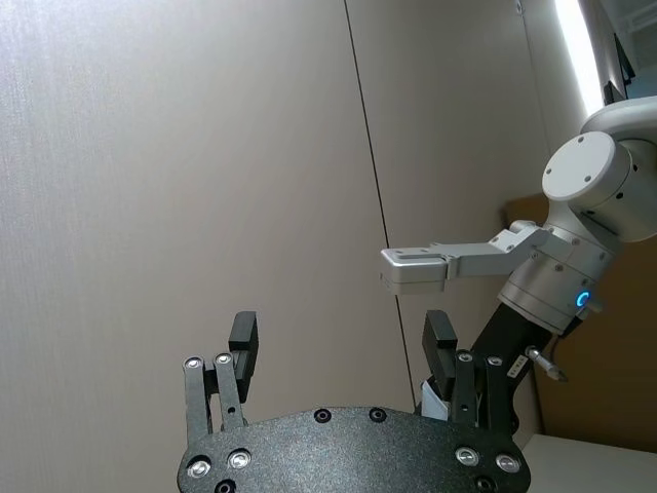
Of the spot at [433, 468] and the spot at [296, 353], the more remote from the camera is the spot at [296, 353].
Between the spot at [609, 25] and the spot at [299, 282], the greater distance from the camera belongs to the spot at [609, 25].
In the depth comparison of the spot at [418, 192] and the spot at [530, 52], the closer one is the spot at [418, 192].
The estimated depth of the spot at [506, 212] from the camera is 90 cm.
The spot at [506, 212] and the spot at [418, 192] are 35 cm apart.
